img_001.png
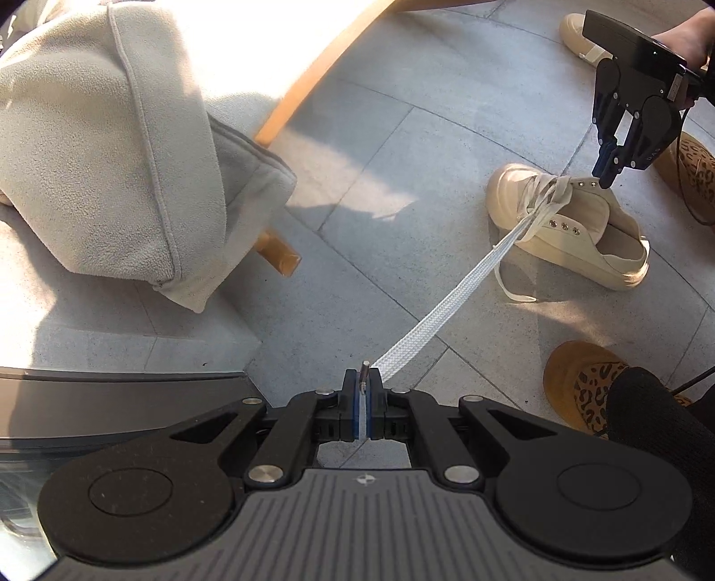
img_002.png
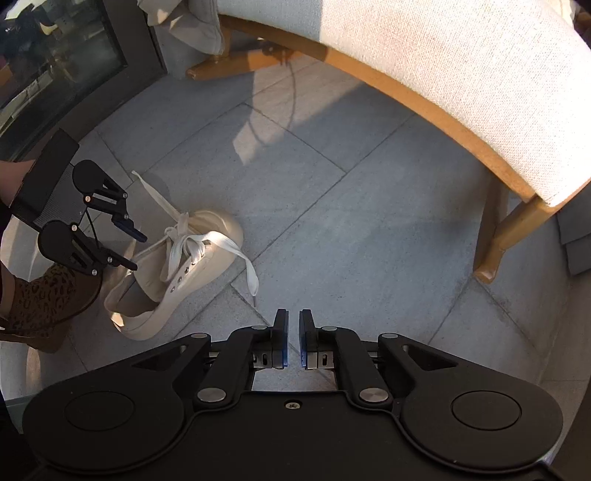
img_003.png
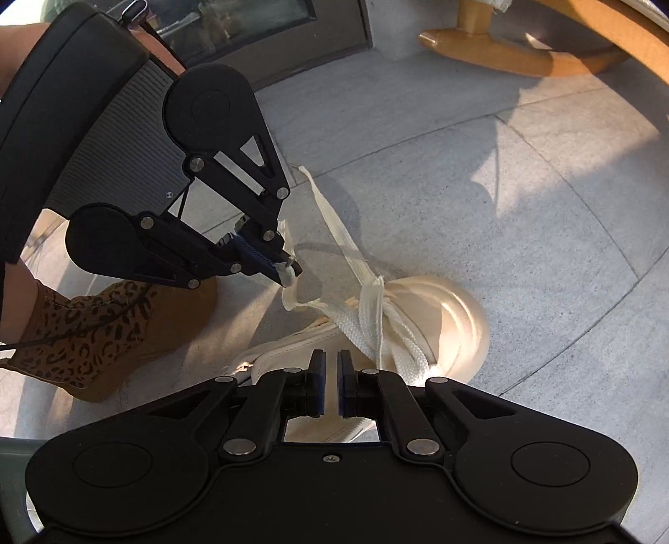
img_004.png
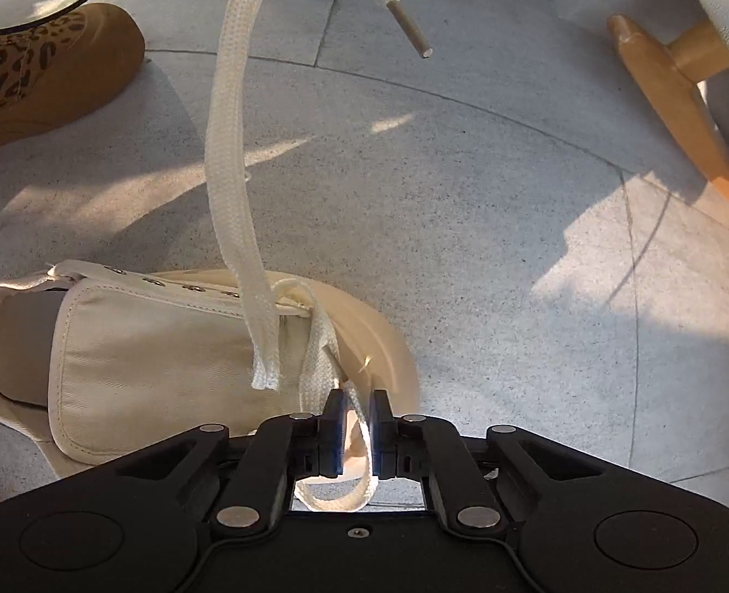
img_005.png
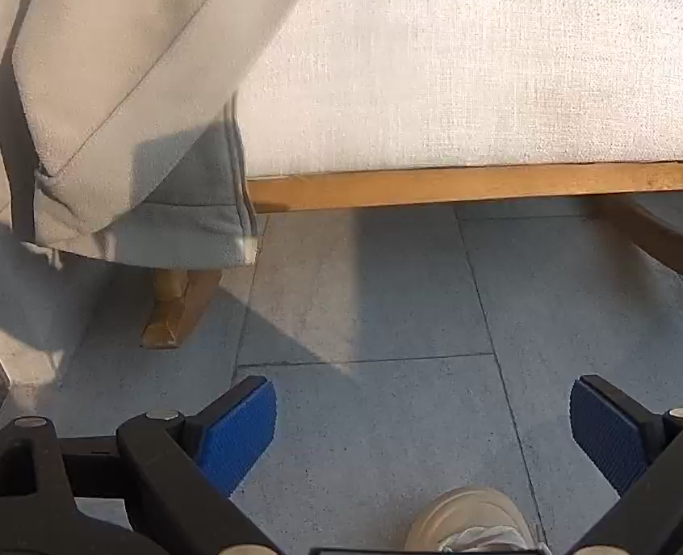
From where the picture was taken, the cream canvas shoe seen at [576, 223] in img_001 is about 31.5cm away.
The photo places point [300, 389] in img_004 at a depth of 15.9cm.
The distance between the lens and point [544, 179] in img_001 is 35.6cm.
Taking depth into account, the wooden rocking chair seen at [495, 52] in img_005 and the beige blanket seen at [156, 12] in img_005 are 26.8cm apart.
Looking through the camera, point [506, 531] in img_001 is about 4.0cm away.
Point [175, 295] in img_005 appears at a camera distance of 60.1cm.
